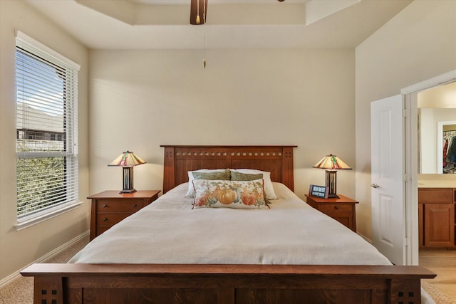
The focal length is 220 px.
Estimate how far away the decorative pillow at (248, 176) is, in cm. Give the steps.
Opposite edges: (230, 175), (263, 177)
Actual span ~ 39.2 cm
Apparent span = sqrt((263 - 230)**2 + (177 - 175)**2) = 33 px
Depth = focal length * actual span / apparent span = 220 * 39.2 / 33 = 261.3 cm
